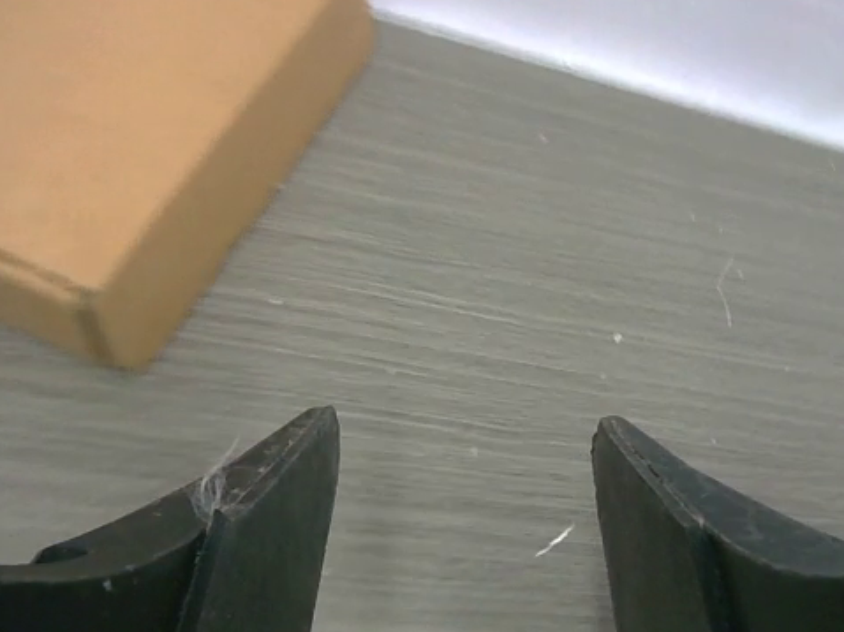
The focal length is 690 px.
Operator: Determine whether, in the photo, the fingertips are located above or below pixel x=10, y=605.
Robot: In the photo, the fingertips are above pixel x=10, y=605.
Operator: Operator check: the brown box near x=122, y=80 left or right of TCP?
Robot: Left, I think.
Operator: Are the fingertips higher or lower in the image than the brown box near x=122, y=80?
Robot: In the image, the fingertips appear lower than the brown box near x=122, y=80.
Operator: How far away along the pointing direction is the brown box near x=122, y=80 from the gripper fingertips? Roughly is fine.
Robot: 19 cm forward.
